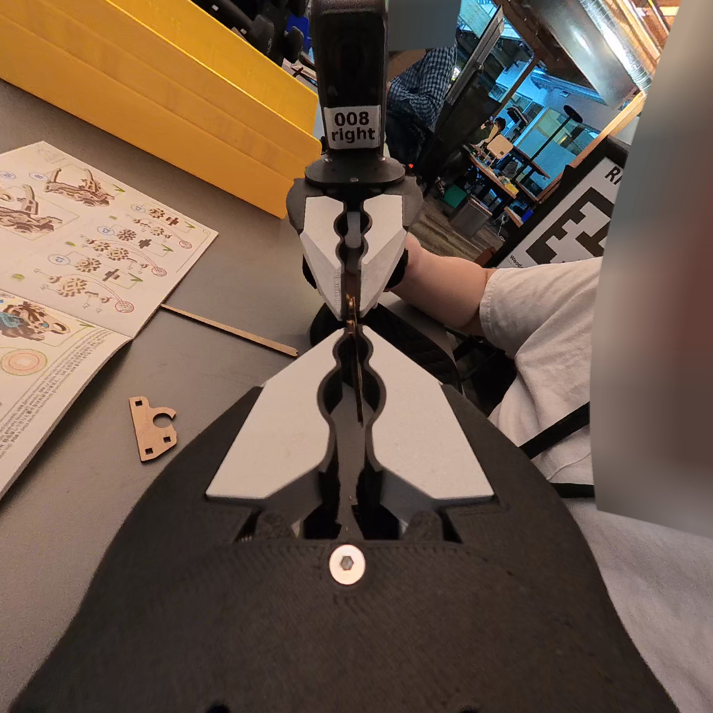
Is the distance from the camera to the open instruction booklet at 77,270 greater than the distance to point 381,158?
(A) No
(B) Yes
(A)

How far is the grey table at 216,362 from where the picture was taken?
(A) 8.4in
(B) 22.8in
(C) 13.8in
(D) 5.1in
(A)

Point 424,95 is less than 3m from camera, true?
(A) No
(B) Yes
(B)

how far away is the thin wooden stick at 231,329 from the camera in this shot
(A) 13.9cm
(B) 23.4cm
(B)

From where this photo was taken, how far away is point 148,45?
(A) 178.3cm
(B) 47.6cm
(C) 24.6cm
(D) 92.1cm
(C)

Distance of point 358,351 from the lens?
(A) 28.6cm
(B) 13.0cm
(B)

